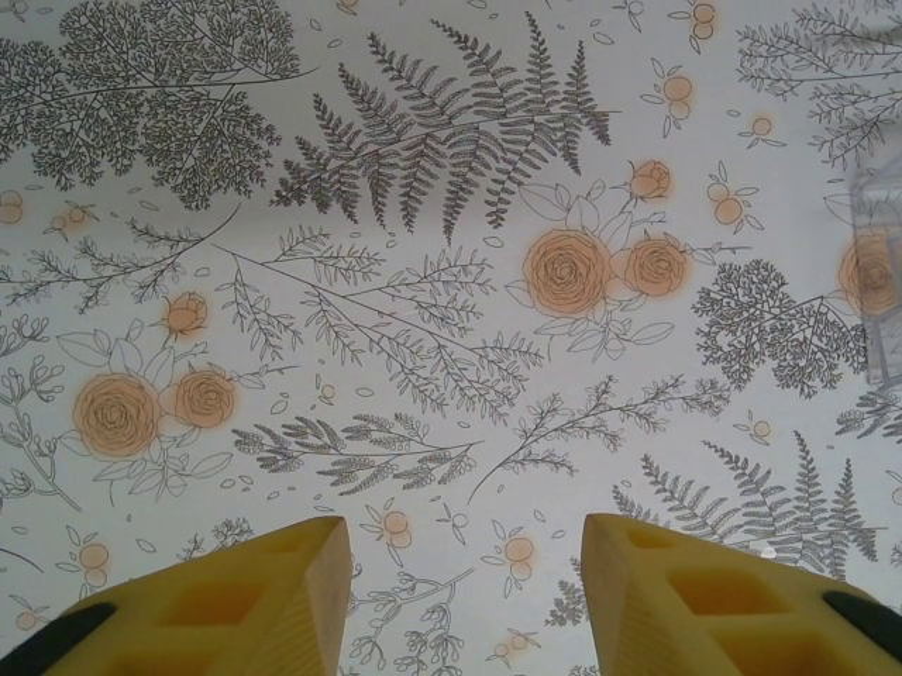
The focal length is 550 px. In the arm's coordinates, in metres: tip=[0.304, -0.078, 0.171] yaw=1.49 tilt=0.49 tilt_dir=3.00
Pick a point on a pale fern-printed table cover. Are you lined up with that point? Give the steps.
Pale fern-printed table cover: at (458, 275)
Where the gripper would land: (452, 425)
Gap right in the image ≈ 0.003 m
Gap up in the image ≈ 0.069 m
Image right, in the arm's axes = (cos(yaw), sin(yaw)) = (cos(1.49), sin(1.49)) = (0.081, 0.997)
Image up, in the arm's axes = (-sin(yaw), cos(yaw)) = (-0.997, 0.081)
Move = gap right × image right + gap up × image up = 0.003 × (0.081, 0.997) + 0.069 × (-0.997, 0.081) = (-0.069, 0.009) m
New position = tip + move = (0.304, -0.078) + (-0.069, 0.009) = (0.235, -0.069) m
Distance to move = √((-0.069)² + 0.009²) = 0.070 m
Lined up (within 0.02 m)? 0.070 ≥ 0.02, so no
